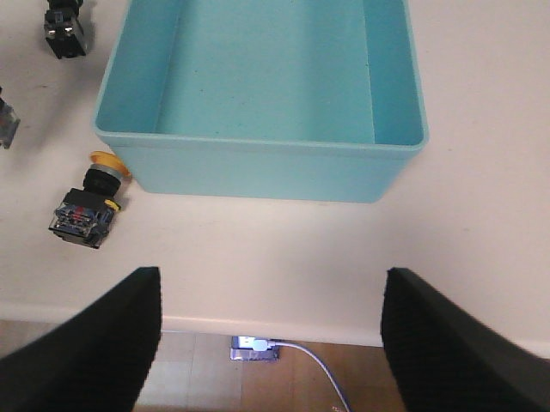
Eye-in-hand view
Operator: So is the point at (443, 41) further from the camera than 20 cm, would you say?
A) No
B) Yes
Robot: B
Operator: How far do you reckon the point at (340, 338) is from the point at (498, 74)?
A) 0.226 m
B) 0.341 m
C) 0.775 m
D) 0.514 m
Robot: B
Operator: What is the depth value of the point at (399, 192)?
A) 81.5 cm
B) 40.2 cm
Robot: B
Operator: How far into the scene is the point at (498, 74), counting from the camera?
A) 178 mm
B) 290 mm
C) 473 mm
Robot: C
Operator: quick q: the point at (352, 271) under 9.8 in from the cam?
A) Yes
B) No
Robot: B
